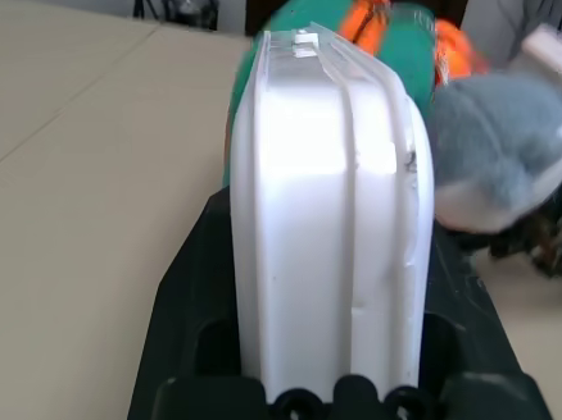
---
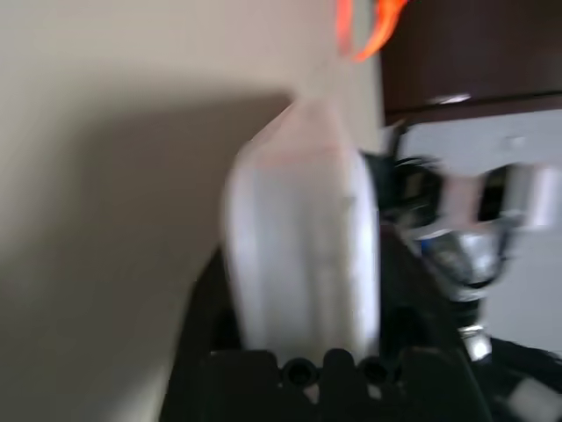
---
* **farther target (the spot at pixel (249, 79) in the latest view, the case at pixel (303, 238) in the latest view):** The spot at pixel (249, 79) in the latest view
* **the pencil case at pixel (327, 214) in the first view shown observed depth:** 2.8 inches
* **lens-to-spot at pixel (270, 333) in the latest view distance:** 3.0 inches
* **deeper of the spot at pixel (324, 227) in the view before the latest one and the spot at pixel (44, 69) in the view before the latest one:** The spot at pixel (44, 69) in the view before the latest one
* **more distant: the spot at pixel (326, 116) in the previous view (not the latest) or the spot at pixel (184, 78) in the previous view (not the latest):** The spot at pixel (184, 78) in the previous view (not the latest)
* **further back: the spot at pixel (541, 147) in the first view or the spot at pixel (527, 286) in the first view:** The spot at pixel (527, 286) in the first view
